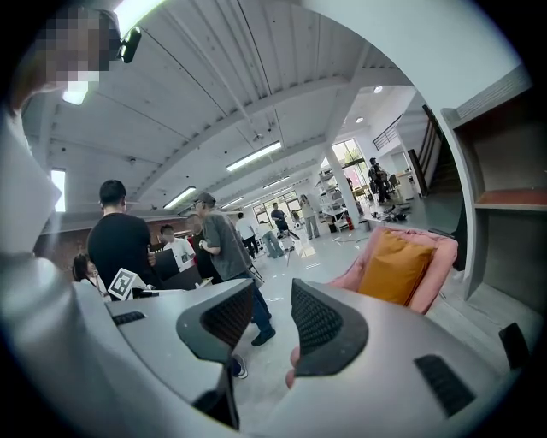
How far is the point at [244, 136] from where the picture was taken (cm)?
230.2

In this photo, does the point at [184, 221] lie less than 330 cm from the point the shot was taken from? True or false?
false

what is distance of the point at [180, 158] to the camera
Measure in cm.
182.7

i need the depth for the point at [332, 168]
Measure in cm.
368.7

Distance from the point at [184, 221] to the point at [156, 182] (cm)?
267.2

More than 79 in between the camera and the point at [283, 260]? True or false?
true

